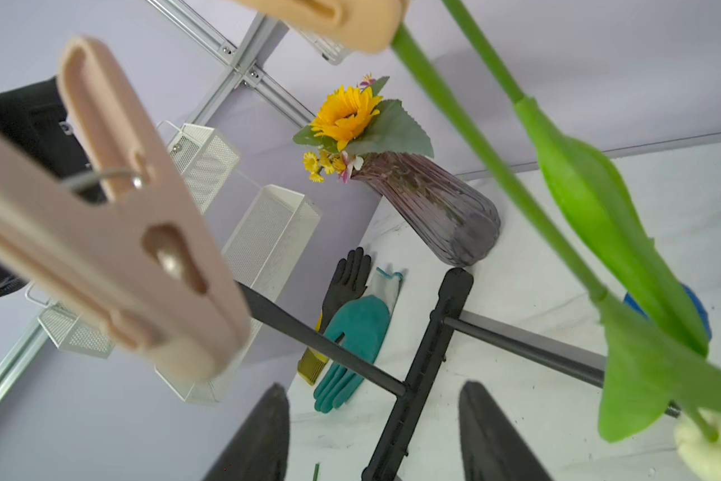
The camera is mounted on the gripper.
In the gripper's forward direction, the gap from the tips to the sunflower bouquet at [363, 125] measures 30.5 cm.
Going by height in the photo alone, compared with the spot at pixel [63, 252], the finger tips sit lower.
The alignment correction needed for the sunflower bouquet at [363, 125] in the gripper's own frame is 1.0 cm left and 2.9 cm down.
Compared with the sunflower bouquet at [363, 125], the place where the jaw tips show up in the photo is lower.
